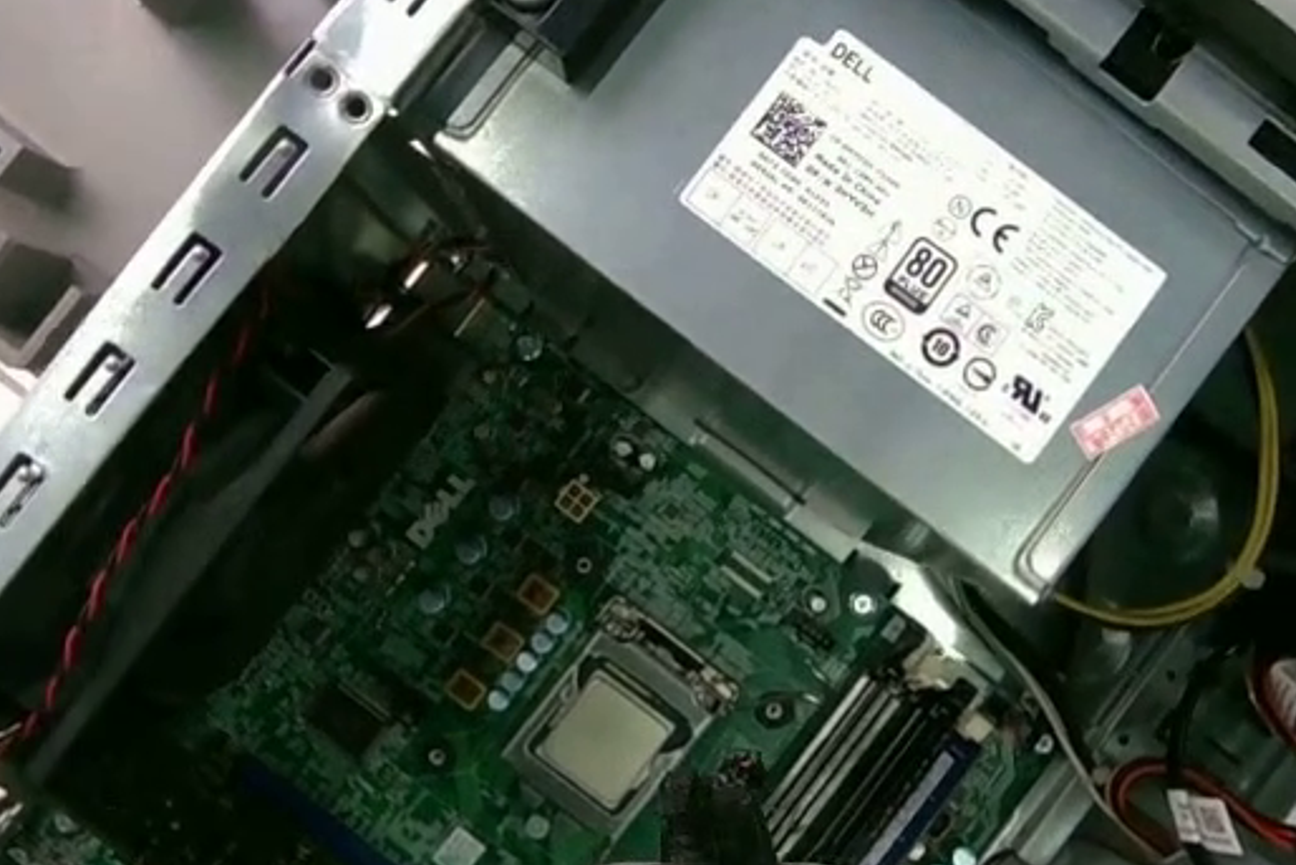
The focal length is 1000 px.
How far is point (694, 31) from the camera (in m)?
0.18
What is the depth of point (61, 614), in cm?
17.2
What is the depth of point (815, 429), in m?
0.17
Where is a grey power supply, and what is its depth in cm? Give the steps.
Pixel: (903, 286)
Endpoints: (625, 53), (1149, 442)
Size in the image = √((1149 - 625)² + (442 - 53)²) = 653 px
True size ≈ 11.5 cm
Distance = focal length × true size / size in the image = 1000 × 11.5 / 653 = 17.6 cm
